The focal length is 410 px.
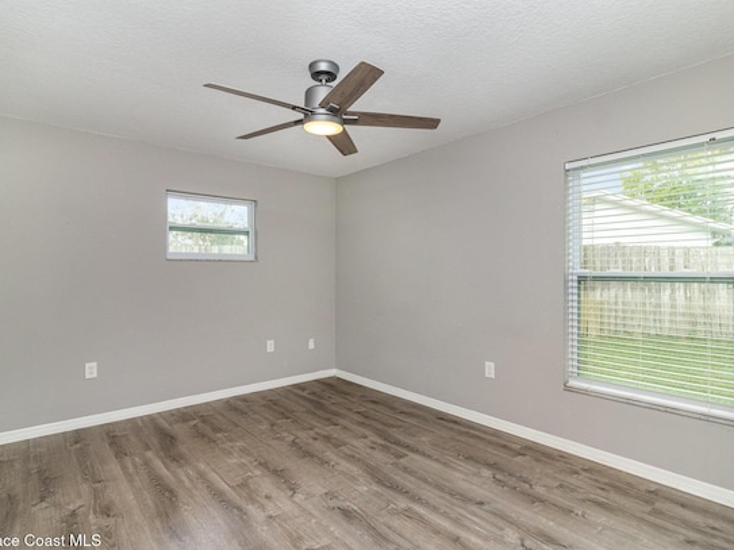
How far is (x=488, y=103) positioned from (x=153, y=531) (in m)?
3.30

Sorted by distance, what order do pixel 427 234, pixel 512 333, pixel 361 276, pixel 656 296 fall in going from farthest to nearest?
pixel 361 276, pixel 427 234, pixel 512 333, pixel 656 296

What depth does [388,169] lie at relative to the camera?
14.6 feet

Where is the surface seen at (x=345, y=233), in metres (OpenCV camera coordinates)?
(-0.27, -0.51, 5.01)

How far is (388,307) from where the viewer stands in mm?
4441

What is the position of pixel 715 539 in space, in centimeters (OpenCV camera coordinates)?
(168, 128, 202)

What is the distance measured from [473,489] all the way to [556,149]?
2.41 m

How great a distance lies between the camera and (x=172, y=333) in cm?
383

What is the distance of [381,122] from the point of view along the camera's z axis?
2.32 meters

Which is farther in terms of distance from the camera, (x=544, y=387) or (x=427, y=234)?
(x=427, y=234)

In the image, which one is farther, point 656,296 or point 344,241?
point 344,241

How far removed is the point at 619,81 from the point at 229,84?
246 centimetres

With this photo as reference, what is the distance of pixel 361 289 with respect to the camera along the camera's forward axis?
478cm

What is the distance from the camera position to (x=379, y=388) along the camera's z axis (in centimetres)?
450

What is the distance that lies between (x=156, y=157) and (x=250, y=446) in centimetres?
273

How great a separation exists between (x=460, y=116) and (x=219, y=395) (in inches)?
136

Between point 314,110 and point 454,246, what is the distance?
6.73 feet

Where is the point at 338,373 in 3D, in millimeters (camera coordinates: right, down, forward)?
(-360, 1228, 5067)

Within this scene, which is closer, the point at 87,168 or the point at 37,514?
the point at 37,514

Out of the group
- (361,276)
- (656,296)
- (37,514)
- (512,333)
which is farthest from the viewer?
(361,276)

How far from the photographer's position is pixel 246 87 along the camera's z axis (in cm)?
262

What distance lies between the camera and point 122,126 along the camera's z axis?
10.8 feet

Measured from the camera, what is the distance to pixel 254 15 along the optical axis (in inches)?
75.3
